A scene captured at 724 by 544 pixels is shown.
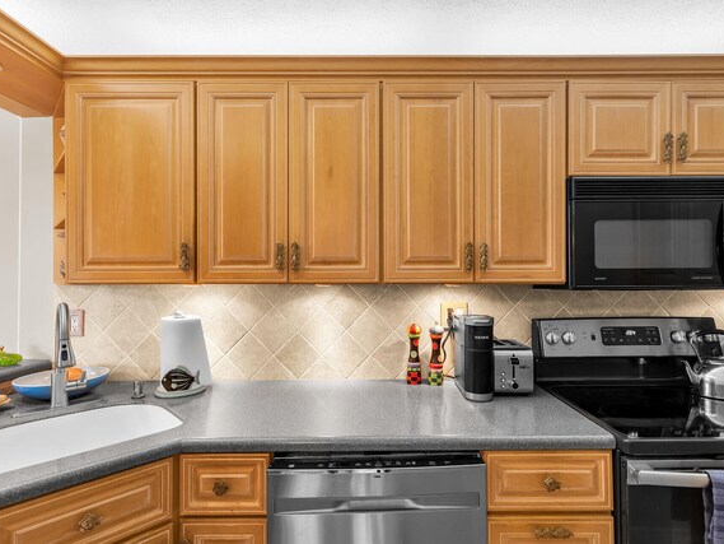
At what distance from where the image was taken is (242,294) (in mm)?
1978

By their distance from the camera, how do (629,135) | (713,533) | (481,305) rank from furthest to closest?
(481,305), (629,135), (713,533)

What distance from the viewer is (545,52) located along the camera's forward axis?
6.30 ft

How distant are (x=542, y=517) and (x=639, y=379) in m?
0.92

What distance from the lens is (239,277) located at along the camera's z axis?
1.68 metres

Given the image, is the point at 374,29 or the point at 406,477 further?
the point at 374,29

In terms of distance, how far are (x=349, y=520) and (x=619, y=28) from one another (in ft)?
6.97

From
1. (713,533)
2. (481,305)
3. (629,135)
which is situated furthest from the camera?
(481,305)

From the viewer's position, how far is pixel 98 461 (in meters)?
1.14

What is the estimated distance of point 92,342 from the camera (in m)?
1.98

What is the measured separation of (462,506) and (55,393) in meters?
1.48

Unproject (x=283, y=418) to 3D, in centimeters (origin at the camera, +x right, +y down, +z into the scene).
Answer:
(-27, 51, 147)

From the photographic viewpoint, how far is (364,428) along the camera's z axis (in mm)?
1354

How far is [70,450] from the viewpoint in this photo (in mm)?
1574

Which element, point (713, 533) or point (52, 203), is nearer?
point (713, 533)

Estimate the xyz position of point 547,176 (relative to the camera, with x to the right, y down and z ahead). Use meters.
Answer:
(0.74, -0.38, 1.64)

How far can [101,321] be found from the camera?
198 cm

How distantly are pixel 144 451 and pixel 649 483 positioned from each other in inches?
56.4

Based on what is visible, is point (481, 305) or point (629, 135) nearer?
point (629, 135)

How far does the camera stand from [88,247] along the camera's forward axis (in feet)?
5.52

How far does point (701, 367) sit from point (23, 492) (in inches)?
85.4

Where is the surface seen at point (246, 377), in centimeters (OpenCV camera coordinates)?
(-54, 49, 198)

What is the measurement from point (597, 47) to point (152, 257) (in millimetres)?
2139
